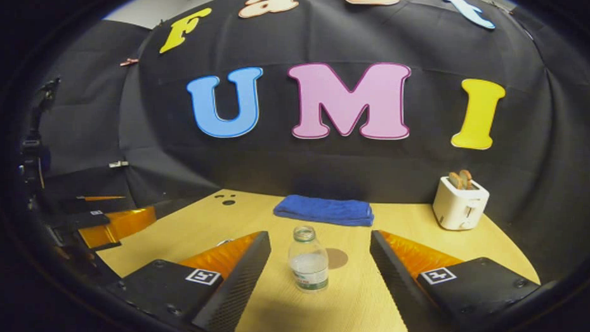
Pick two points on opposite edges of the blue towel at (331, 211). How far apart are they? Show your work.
Physical size ≈ 32.5 cm
Edge pixels: (276, 206), (373, 215)
Apparent size = √((373 - 276)² + (215 - 206)²) = 97 px
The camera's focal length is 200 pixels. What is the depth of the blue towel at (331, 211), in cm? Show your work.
Depth = focal length · physical size / apparent size = 200 · 32.5 / 97 = 67.0 cm
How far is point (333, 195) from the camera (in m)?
0.74
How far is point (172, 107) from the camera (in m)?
0.66
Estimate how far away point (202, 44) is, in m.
0.55
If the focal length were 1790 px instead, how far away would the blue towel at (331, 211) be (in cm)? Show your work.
Depth = focal length · physical size / apparent size = 1790 · 32.5 / 97 = 599.7 cm
